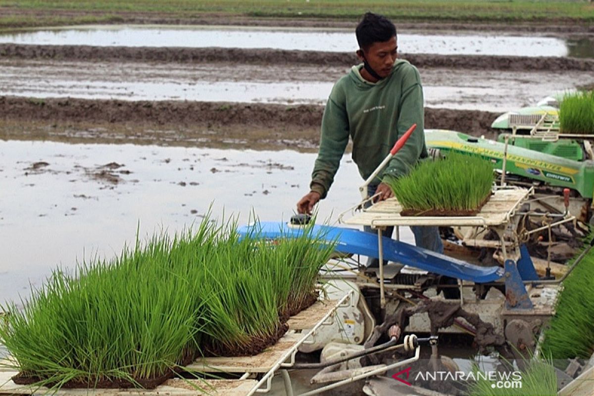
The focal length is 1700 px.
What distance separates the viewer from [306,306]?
5638 mm

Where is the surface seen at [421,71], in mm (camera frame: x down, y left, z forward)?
(-2568, -2537, 34424)

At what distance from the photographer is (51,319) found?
4500mm

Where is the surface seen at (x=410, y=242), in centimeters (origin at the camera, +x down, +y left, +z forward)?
(35, -89, 1326)

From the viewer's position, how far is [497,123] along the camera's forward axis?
13857 millimetres

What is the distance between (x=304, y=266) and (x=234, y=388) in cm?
157

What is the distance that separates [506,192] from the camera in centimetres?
905

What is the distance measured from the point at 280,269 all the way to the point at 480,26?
52651mm

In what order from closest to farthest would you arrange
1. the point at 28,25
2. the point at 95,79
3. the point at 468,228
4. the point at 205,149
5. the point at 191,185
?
the point at 468,228 < the point at 191,185 < the point at 205,149 < the point at 95,79 < the point at 28,25

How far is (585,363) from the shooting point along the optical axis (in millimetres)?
5926

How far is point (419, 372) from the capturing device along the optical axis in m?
6.76

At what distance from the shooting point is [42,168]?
1889 cm

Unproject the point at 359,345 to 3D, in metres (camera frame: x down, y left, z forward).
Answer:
(0.67, -0.28, 7.66)

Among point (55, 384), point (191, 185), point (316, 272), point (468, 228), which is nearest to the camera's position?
point (55, 384)

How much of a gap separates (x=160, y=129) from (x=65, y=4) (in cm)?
5463

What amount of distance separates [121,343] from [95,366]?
9cm

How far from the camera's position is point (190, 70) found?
34889 millimetres

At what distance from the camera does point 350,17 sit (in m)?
64.5

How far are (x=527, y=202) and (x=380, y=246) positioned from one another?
12.5ft

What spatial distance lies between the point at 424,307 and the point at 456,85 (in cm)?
2373

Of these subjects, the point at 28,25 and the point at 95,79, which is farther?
the point at 28,25

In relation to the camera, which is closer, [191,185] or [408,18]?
[191,185]

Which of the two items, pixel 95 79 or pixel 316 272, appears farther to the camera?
pixel 95 79
